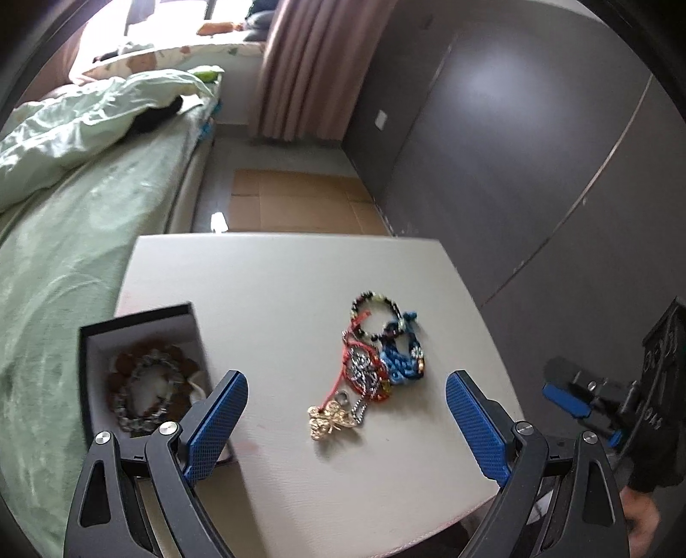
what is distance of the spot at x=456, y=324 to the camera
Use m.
Approx. 0.311 m.
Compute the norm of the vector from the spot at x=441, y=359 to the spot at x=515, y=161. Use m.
Approx. 0.617 m.
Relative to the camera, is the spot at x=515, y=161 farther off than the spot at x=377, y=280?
Yes.
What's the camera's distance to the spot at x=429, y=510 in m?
Approx. 0.171 m.
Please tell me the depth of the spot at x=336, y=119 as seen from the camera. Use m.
Approx. 1.339 m.
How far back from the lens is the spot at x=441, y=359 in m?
Approx. 0.276 m.
